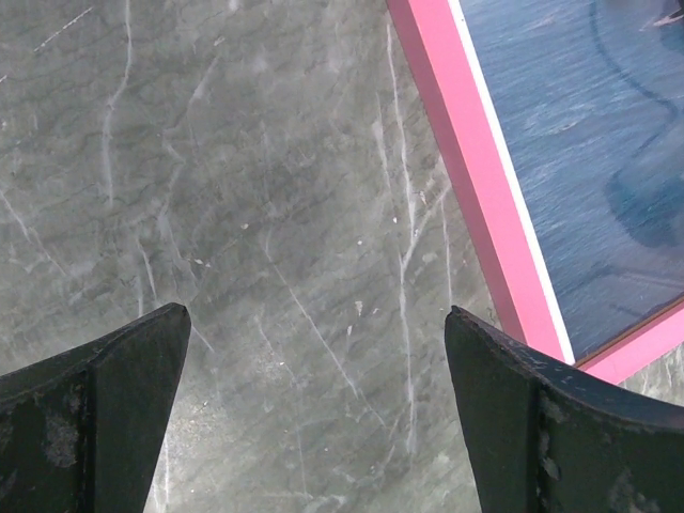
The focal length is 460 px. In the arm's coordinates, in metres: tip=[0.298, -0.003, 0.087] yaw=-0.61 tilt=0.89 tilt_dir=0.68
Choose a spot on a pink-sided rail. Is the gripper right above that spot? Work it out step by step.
Pink-sided rail: pixel (430, 24)
Going straight down, the gripper lands at: (268, 287)
Offset right in the image ≈ 0.075 m
Offset up in the image ≈ 0.129 m
Image right, in the arm's axes = (cos(yaw), sin(yaw)) = (cos(-0.61), sin(-0.61)) = (0.820, -0.573)
Image up, in the arm's axes = (-sin(yaw), cos(yaw)) = (0.573, 0.820)
Move = offset right * image right + offset up * image up = 0.075 * (0.820, -0.573) + 0.129 * (0.573, 0.820) = (0.135, 0.063) m
Goal = tip + move = (0.298, -0.003) + (0.135, 0.063) = (0.433, 0.060) m
Distance to move = sqrt(0.135^2 + 0.063^2) = 0.149 m
Lined up (within 0.02 m)? 0.149 >= 0.02, so no
